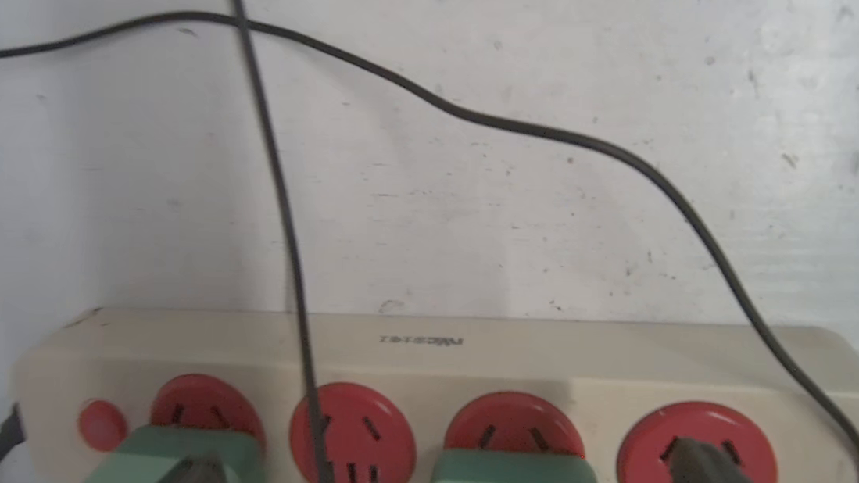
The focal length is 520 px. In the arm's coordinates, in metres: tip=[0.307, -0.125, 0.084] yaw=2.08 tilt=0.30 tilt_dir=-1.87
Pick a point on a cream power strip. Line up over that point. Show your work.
Cream power strip: at (465, 350)
Where the gripper would land: (436, 285)
Gap right in the picture ≈ 0.010 m
Gap up in the picture ≈ -0.008 m
Picture right, in the arm's axes = (cos(yaw), sin(yaw)) = (cos(2.08), sin(2.08)) = (-0.487, 0.873)
Picture up, in the arm's axes = (-sin(yaw), cos(yaw)) = (-0.873, -0.487)
Move = gap right × picture right + gap up × picture up = 0.010 × (-0.487, 0.873) + (-0.008) × (-0.873, -0.487) = (0.002, 0.013) m
Goal = tip + move = (0.307, -0.125) + (0.002, 0.013) = (0.309, -0.112) m
Distance to move = √(0.002² + 0.013²) = 0.013 m
Already lined up (within 0.02 m)? 0.013 < 0.02, so yes
